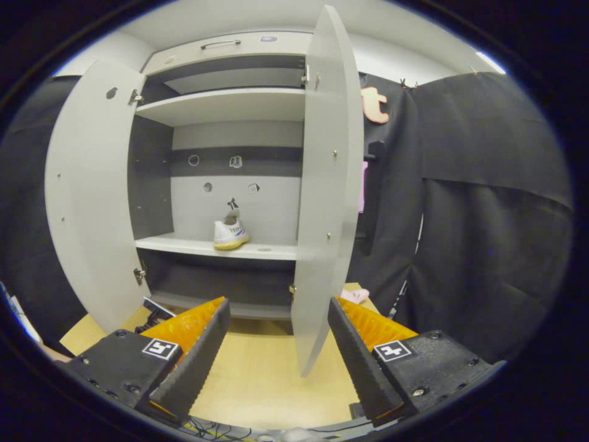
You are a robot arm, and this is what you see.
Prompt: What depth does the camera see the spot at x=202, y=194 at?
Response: Around 68.2 cm.

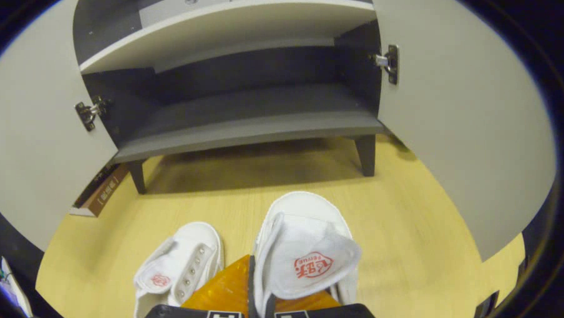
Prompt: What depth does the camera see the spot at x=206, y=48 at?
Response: Around 38.2 cm.

